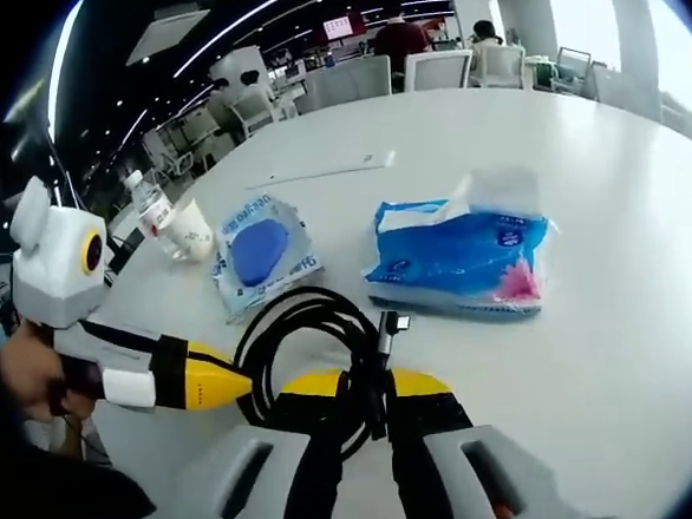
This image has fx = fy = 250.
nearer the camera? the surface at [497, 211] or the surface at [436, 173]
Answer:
the surface at [497, 211]
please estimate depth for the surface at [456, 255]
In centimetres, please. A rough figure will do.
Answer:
17 centimetres
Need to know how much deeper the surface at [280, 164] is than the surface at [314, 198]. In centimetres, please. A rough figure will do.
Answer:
17 centimetres
